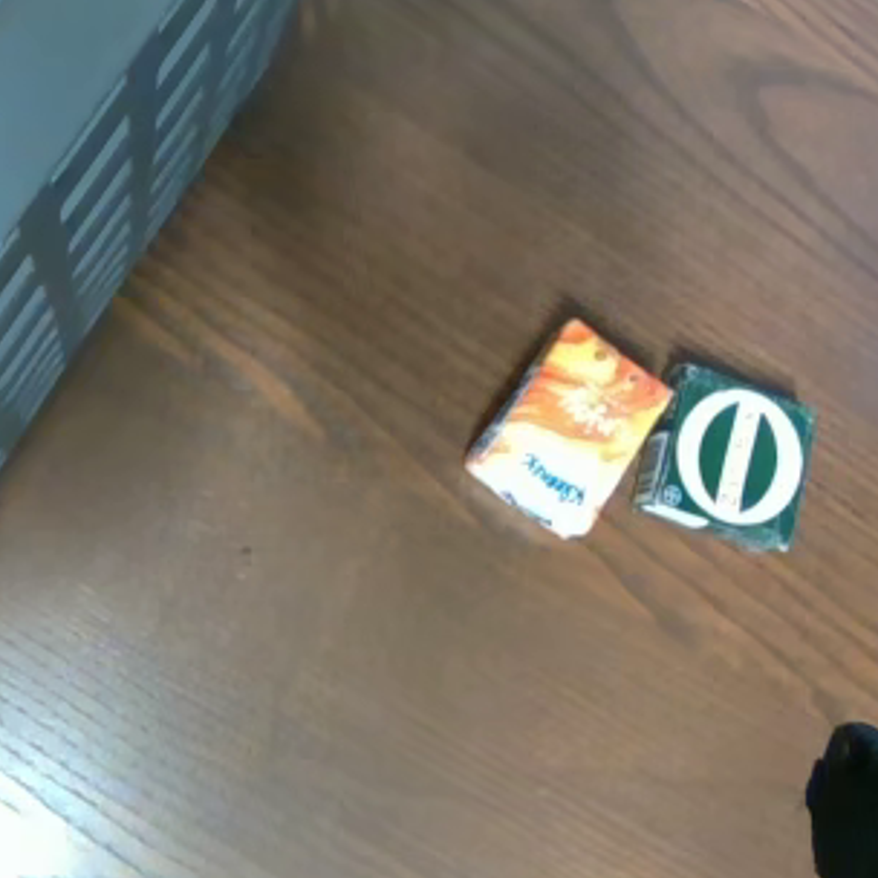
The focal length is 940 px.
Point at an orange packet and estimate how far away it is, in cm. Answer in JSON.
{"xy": [558, 446], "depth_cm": 36.9}
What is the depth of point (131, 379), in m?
0.376
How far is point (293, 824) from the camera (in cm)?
36.4
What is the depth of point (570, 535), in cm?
37.4
